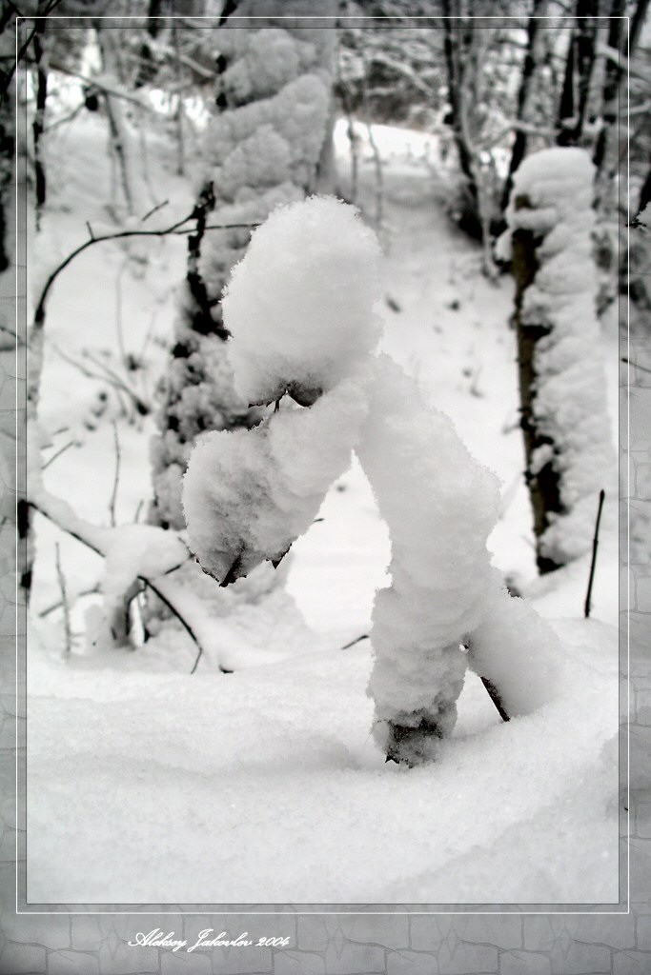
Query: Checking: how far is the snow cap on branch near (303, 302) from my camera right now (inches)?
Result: 26
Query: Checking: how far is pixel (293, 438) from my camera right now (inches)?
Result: 27
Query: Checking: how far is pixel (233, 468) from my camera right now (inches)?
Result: 27
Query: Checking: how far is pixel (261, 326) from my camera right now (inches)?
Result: 26
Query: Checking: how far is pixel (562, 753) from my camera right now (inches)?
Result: 31
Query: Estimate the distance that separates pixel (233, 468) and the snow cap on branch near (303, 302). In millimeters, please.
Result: 154
